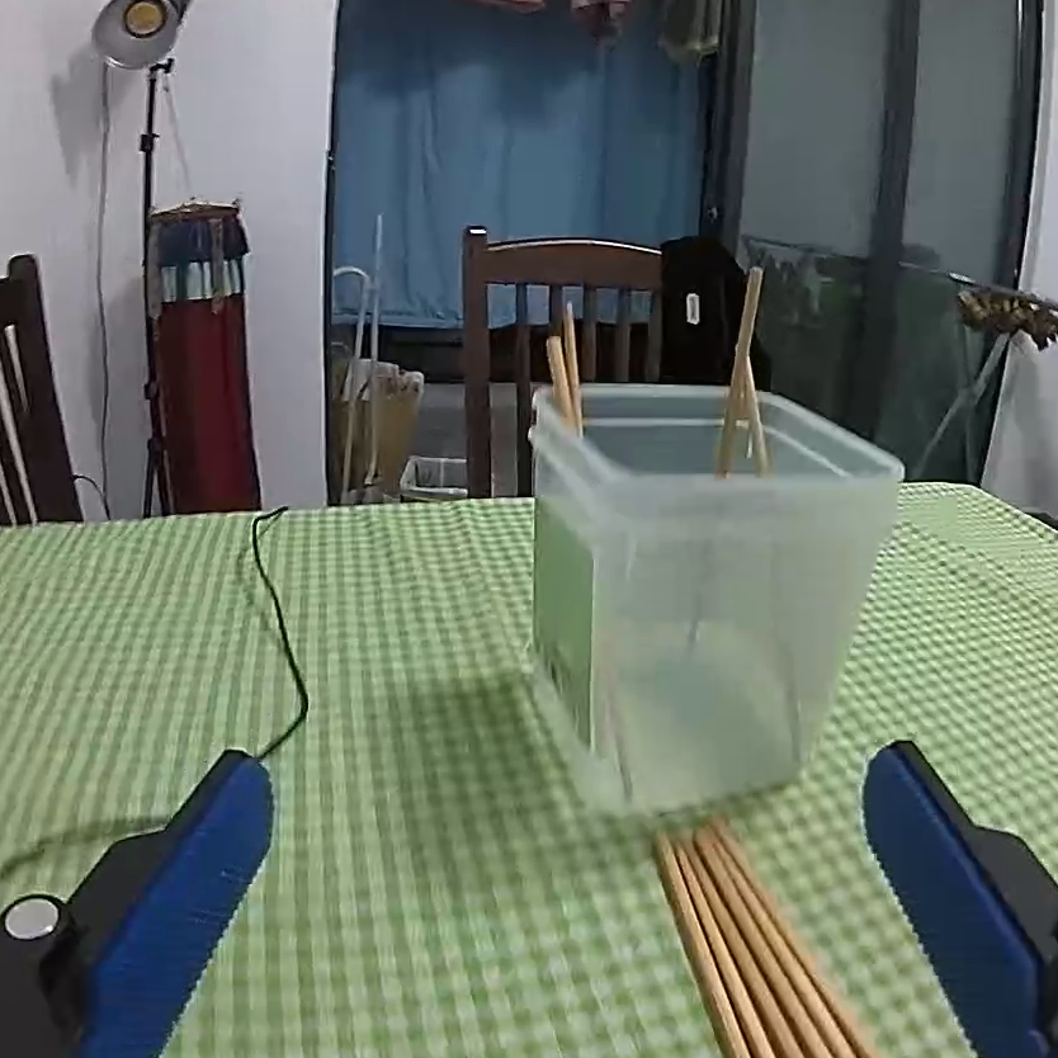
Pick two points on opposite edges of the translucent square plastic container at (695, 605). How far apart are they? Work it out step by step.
Physical span ≈ 22.2 cm
Edges: (716, 387), (716, 798)
Span in pixels = 798 − 387 = 411 px
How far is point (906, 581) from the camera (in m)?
0.622
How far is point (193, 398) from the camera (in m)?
1.524
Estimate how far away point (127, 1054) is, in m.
0.062
